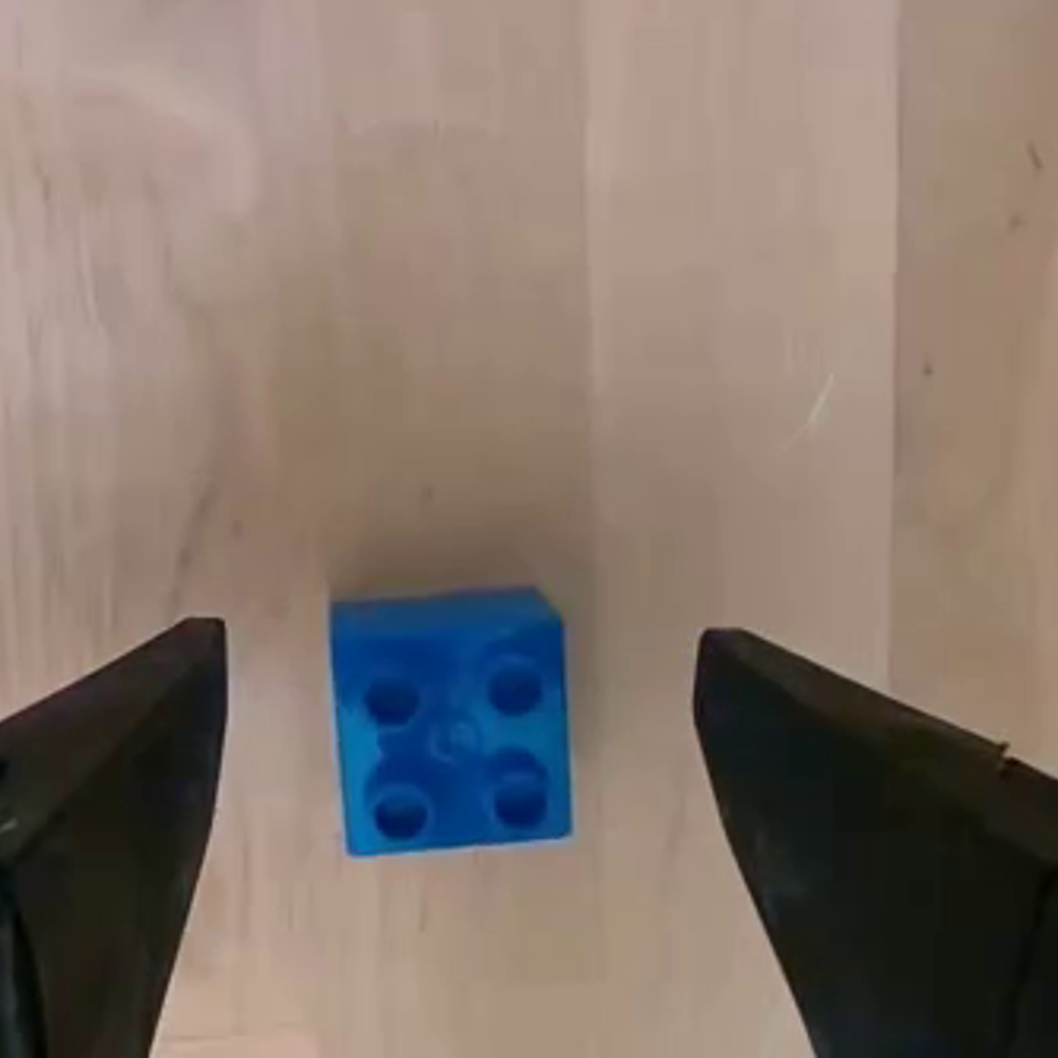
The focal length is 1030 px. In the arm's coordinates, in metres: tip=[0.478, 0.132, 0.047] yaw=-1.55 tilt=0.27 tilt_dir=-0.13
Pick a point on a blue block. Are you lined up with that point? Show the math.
Blue block: pixel (451, 663)
Where the gripper would land: (459, 635)
Error right in the image ~ -0.001 m
Error up in the image ~ -0.004 m
Image right, in the arm's axes = (cos(yaw), sin(yaw)) = (cos(-1.55), sin(-1.55)) = (0.021, -1.000)
Image up, in the arm's axes = (-sin(yaw), cos(yaw)) = (1.000, 0.021)
Move = error right * image right + error up * image up = -0.001 * (0.021, -1.000) + (-0.004) * (1.000, 0.021) = (-0.004, 0.001) m
Goal = tip + move = (0.478, 0.132) + (-0.004, 0.001) = (0.474, 0.133) m
Distance to move = sqrt((-0.004)**2 + 0.001**2) = 0.004 m
Lined up (within 0.02 m)? 0.004 < 0.02, so yes
